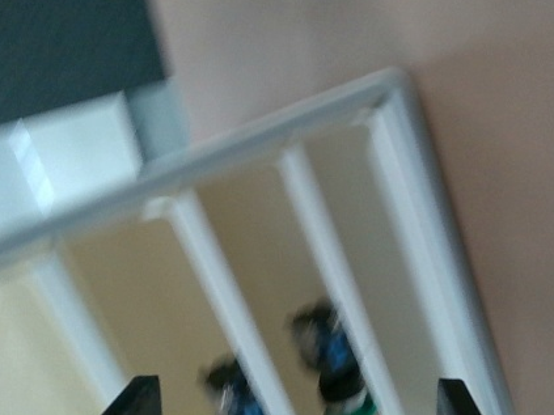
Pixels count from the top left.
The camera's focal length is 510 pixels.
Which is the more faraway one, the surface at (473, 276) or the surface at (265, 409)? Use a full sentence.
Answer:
Measured from the camera, the farther of the surface at (473, 276) and the surface at (265, 409) is the surface at (473, 276).
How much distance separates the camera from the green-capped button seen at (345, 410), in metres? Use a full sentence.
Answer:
The green-capped button seen at (345, 410) sits 0.32 m from the camera.
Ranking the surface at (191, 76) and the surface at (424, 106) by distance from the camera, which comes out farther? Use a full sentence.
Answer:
Of the surface at (191, 76) and the surface at (424, 106), the one farther from the camera is the surface at (191, 76).
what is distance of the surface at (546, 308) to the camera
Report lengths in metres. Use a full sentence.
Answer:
The distance from the camera to the surface at (546, 308) is 0.28 m.
